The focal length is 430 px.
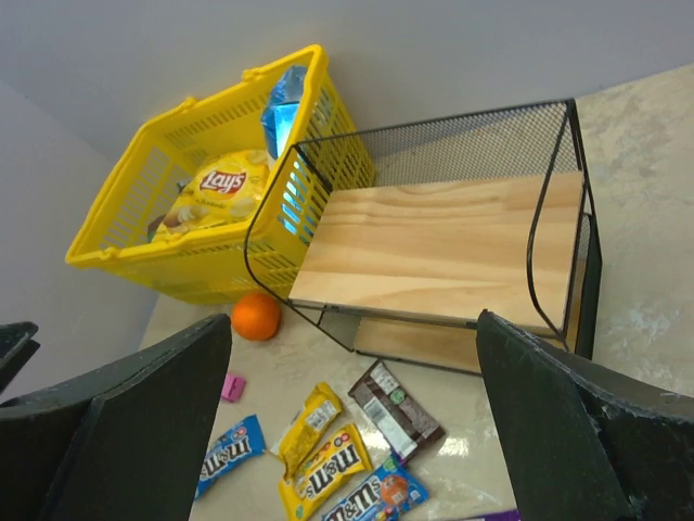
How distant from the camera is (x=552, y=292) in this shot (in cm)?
33.3

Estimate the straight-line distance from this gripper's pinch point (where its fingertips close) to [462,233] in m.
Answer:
0.28

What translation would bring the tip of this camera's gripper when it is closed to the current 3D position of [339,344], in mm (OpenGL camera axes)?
(-22, -95, -476)

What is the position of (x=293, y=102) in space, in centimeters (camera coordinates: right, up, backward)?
(-8.4, 22.1, -57.1)

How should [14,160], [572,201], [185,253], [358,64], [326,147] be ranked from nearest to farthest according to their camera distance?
[572,201]
[326,147]
[185,253]
[358,64]
[14,160]

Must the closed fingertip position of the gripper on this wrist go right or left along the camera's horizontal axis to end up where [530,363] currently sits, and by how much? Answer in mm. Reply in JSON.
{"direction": "right", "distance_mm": 43}

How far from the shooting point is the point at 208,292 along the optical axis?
741mm

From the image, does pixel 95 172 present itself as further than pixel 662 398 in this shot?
Yes

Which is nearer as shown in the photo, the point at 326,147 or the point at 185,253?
the point at 326,147

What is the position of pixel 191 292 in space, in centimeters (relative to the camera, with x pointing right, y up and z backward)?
(-29.2, -4.5, -75.6)

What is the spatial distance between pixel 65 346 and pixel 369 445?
0.63m

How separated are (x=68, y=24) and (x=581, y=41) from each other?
29.86 inches

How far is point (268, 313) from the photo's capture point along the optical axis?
26.44 inches

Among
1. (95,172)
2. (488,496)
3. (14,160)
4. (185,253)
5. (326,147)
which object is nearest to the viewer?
(488,496)

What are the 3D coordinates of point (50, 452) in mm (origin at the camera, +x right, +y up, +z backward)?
(-44, -27, -61)

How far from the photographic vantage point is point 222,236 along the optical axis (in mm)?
481

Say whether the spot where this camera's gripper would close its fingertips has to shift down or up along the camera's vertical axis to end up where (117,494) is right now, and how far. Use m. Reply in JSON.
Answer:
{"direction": "down", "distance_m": 0.025}

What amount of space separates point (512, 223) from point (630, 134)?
12.23 inches

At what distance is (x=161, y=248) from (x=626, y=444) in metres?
0.57

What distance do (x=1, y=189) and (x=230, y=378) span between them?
0.54 meters

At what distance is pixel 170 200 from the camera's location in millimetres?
840

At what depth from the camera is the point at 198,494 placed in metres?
0.62

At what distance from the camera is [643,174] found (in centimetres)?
52.0

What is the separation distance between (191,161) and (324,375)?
53.6 cm

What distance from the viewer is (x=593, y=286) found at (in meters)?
0.46

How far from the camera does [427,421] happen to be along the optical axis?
0.49 m

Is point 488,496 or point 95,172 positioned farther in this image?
point 95,172
